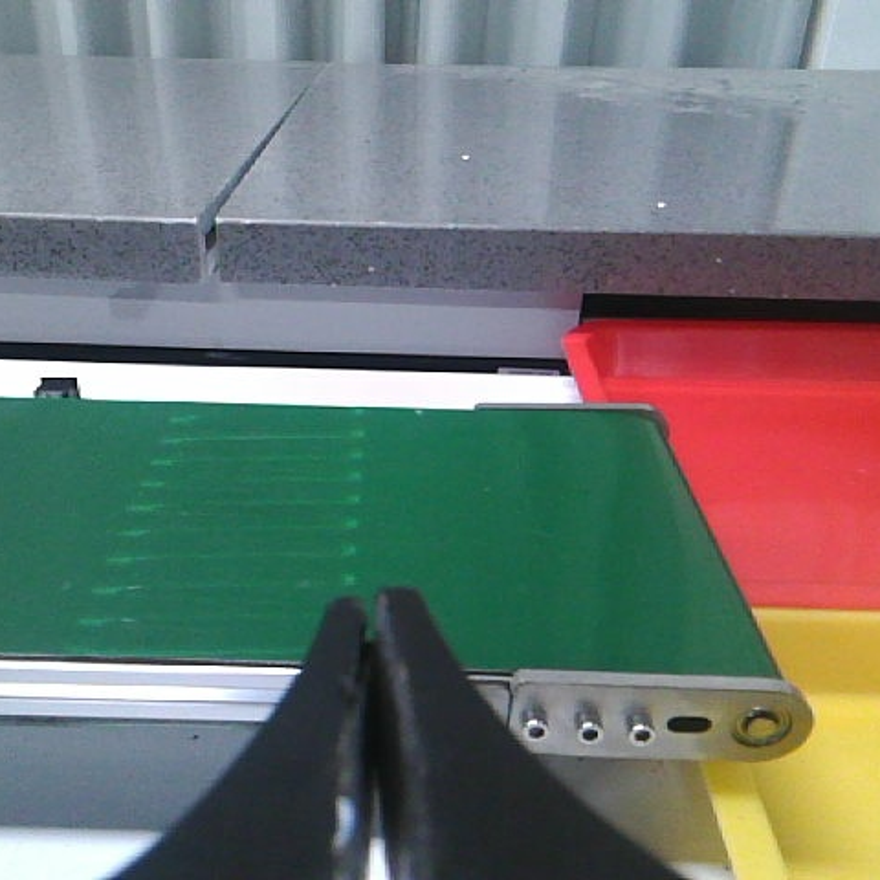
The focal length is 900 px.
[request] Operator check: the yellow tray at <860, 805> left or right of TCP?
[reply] Right
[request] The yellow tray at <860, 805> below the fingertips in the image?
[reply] Yes
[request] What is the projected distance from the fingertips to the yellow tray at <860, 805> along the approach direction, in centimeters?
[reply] 13.2 centimeters
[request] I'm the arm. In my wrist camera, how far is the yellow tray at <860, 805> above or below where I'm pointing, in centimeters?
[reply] 14.7 centimeters down
